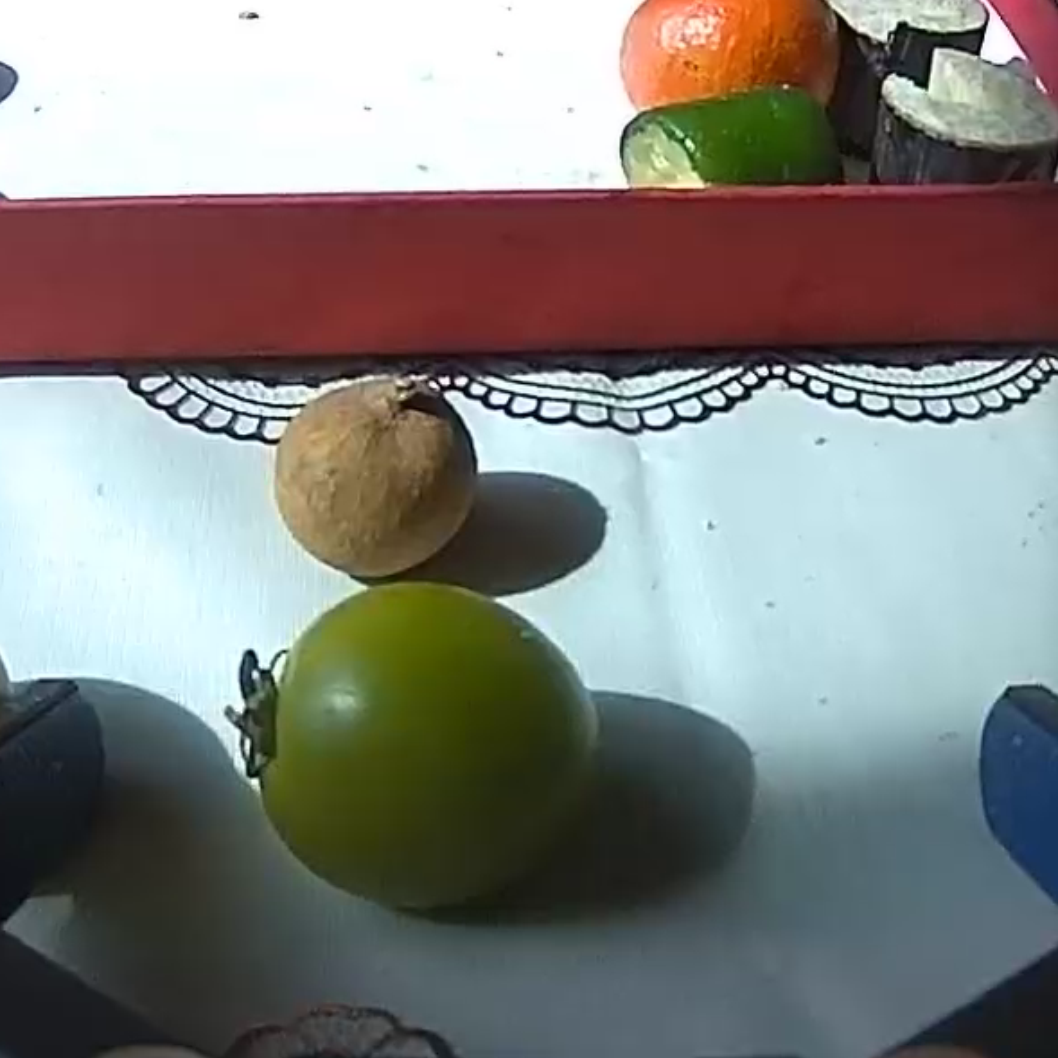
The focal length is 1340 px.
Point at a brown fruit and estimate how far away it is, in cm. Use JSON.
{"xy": [376, 478], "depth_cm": 16.7}
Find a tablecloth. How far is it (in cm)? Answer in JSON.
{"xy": [850, 600], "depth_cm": 18.2}
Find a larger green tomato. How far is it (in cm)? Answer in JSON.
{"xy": [426, 742], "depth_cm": 12.3}
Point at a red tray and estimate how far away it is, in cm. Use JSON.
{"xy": [309, 275], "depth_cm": 20.0}
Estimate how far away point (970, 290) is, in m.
0.216
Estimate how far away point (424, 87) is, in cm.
29.2
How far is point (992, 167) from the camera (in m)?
0.217
